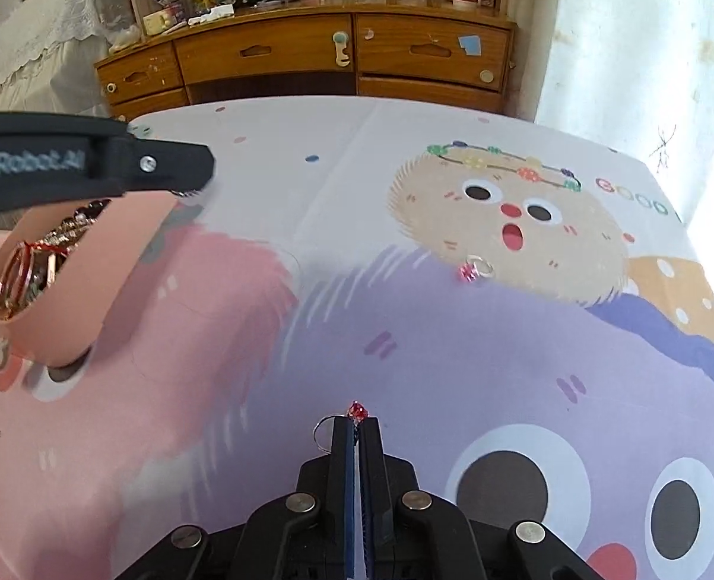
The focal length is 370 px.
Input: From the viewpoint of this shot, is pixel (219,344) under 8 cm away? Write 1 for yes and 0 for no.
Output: 0
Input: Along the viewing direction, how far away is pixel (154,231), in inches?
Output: 9.1 in
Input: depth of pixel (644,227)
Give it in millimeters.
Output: 227 mm
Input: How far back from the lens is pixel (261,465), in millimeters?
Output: 132 mm
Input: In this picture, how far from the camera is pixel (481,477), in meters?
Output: 0.126 m
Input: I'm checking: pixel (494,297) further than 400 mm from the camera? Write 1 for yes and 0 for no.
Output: 0
